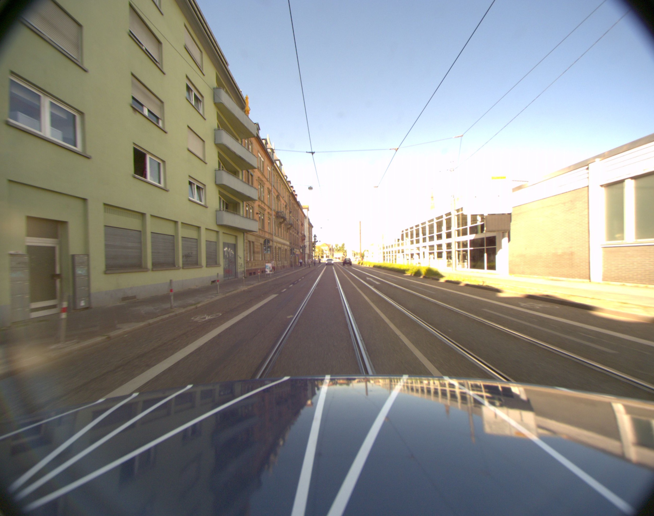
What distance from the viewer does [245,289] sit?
1285 centimetres

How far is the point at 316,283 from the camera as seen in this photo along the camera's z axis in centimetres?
1581

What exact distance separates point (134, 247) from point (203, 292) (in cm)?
380

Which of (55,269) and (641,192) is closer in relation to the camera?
(55,269)

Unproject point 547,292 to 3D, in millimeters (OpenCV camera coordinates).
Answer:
(9028, 1308, 9440)

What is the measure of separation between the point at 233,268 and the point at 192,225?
6235 millimetres

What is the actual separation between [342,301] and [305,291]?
3167 mm

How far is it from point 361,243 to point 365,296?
5944 centimetres

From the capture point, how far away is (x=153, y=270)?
10.2 meters

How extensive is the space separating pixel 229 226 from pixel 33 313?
414 inches

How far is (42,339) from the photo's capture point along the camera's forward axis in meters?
5.13

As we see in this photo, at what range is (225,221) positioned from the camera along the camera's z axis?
15.5m

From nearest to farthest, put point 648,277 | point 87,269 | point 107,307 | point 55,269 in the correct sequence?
point 55,269, point 87,269, point 107,307, point 648,277

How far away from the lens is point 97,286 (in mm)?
7556

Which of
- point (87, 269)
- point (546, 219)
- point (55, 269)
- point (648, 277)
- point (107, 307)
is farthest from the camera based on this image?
point (546, 219)

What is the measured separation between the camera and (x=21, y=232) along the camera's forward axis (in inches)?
228

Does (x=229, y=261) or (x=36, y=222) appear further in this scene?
(x=229, y=261)

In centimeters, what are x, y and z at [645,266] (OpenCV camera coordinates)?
(1246, 24, 903)

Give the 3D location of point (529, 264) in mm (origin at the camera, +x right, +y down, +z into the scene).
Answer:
(12534, 254, 14329)

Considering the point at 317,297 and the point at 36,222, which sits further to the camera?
the point at 317,297

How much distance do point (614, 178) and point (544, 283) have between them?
17.4ft

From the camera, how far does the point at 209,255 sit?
14948 mm

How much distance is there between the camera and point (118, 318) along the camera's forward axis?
6.91m
